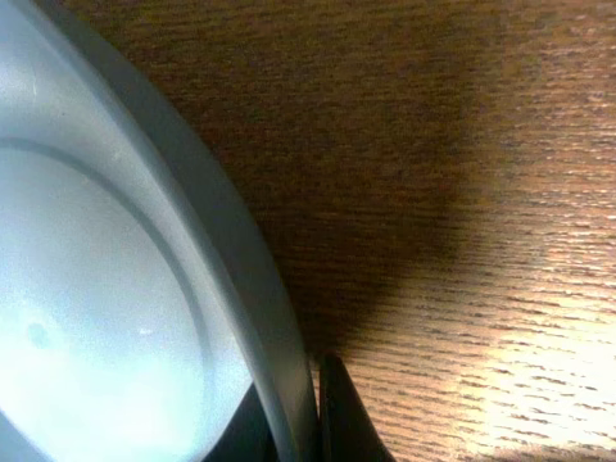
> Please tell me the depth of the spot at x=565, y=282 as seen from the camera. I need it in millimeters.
83
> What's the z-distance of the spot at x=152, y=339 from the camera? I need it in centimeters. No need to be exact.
11
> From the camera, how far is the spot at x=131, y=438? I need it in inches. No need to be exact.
5
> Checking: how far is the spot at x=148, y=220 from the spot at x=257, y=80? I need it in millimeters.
43
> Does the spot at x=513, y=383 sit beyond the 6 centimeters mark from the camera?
Yep
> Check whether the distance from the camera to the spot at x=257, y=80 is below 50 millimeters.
Nope
